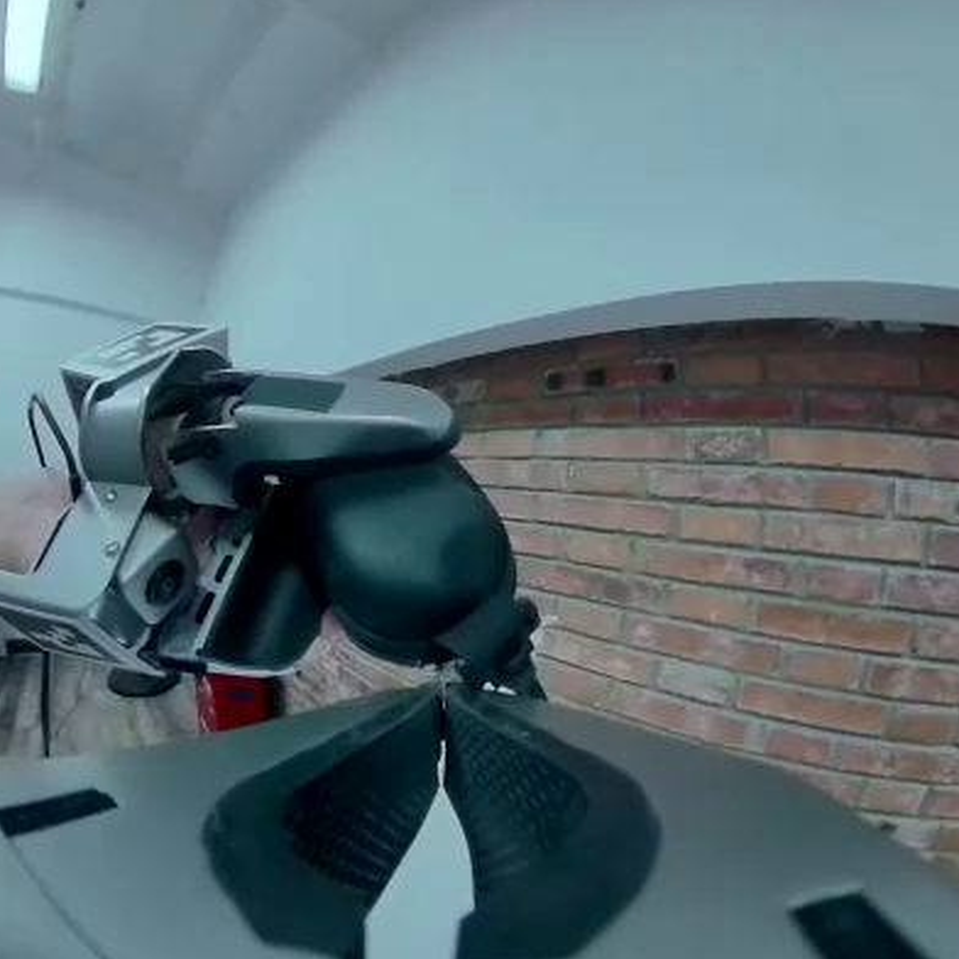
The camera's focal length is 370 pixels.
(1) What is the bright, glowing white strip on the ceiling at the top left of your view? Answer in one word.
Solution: Light
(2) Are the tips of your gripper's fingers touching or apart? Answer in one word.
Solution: Touching
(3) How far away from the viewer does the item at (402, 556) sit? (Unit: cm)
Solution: 11.2cm.
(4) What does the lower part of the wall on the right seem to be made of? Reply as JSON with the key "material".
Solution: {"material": "brick"}
